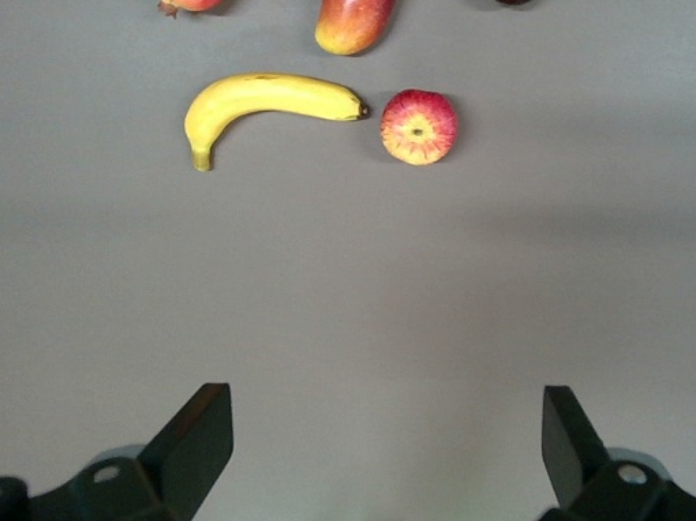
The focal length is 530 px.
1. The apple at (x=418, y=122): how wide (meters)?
0.072 meters
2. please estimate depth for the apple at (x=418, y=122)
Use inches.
19.5 inches
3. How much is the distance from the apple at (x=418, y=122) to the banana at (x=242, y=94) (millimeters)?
178 millimeters
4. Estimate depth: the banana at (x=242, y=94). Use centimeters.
51.8 centimeters
